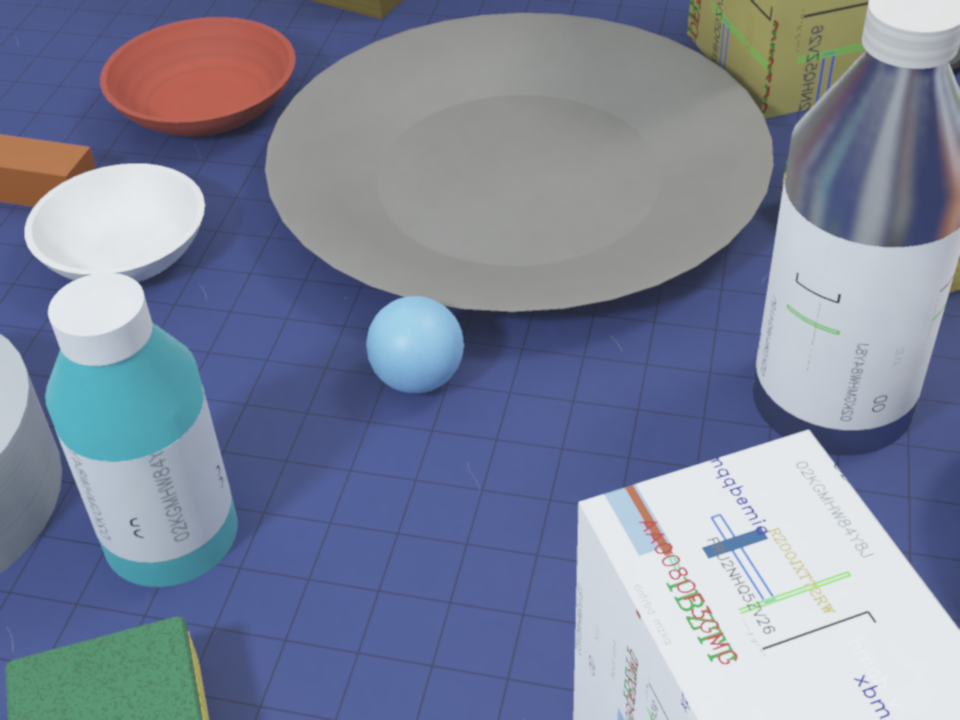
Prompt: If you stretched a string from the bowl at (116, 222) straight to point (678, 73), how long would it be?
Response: 29.5cm

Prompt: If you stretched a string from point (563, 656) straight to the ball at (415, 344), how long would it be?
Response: 13.8cm

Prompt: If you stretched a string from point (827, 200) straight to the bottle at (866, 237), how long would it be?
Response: 1.8cm

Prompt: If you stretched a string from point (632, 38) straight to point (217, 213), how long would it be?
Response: 24.1cm

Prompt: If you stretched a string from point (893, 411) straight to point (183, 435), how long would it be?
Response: 26.5cm

